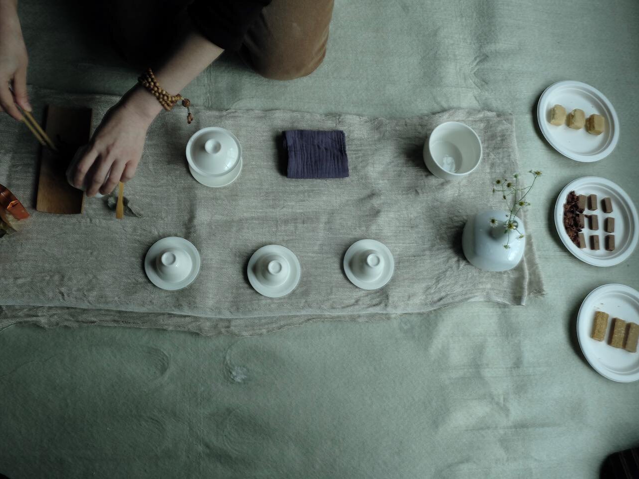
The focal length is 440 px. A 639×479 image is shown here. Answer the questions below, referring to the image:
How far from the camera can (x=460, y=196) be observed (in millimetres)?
983

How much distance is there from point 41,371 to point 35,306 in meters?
0.13

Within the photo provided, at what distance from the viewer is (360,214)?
944mm

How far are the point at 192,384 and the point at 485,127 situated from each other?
0.88 metres

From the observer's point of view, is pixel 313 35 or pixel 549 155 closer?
pixel 313 35

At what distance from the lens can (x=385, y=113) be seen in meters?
1.05

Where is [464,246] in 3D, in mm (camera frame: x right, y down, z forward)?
(310, 14, 932)

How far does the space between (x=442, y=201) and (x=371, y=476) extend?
598 millimetres

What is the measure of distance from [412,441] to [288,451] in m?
0.26

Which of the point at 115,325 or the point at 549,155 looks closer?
the point at 115,325

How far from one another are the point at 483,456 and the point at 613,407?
1.08 ft

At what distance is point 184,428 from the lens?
87 centimetres

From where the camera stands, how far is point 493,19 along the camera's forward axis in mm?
1171

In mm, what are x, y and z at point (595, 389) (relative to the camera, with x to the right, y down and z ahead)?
(622, 337, 972)

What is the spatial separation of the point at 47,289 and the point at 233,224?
37 centimetres

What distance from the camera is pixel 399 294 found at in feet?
3.01

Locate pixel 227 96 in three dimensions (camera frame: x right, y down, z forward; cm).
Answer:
(-21, -33, 101)

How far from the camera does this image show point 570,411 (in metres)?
0.96

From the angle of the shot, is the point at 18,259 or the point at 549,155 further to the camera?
the point at 549,155

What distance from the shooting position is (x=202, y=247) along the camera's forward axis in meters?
0.89

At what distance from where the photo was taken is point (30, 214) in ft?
2.86
